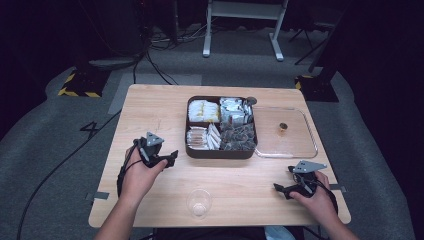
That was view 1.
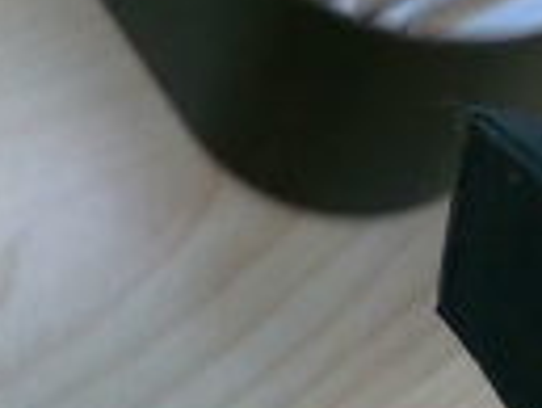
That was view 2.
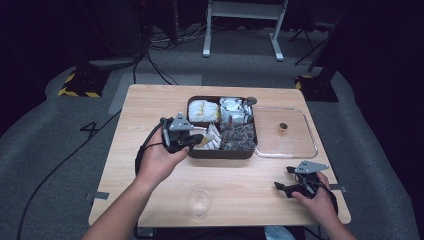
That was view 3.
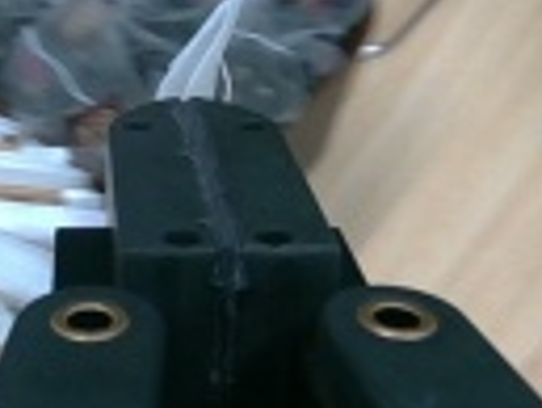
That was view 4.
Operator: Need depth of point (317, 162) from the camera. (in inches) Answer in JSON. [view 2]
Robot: {"value_in": 7.6}
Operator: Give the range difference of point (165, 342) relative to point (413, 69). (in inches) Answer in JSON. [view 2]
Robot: {"value_in": 1.0}
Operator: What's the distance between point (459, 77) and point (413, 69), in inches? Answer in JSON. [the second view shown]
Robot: {"value_in": 0.3}
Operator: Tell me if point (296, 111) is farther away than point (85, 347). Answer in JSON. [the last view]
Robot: {"value": true}
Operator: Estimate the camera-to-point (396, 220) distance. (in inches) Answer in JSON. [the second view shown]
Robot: {"value_in": 8.4}
